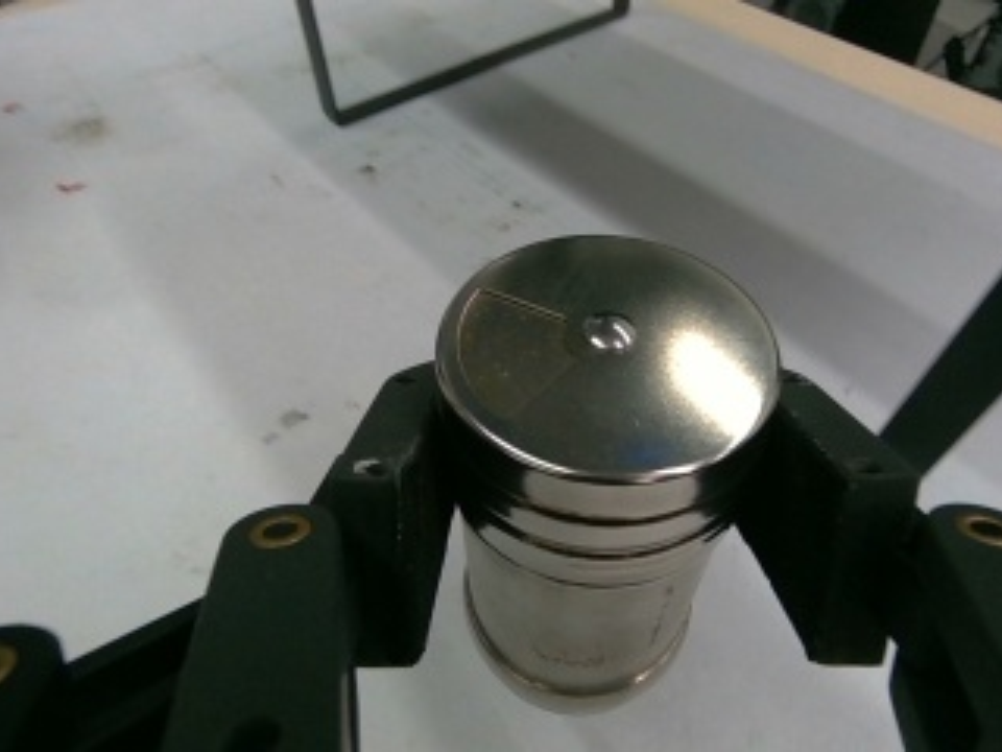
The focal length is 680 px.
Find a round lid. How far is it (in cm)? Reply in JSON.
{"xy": [665, 402], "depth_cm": 6.9}
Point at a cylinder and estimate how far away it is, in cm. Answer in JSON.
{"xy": [555, 468], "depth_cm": 6.4}
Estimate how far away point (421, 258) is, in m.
0.278
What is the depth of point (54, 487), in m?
0.210
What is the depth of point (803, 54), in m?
0.396
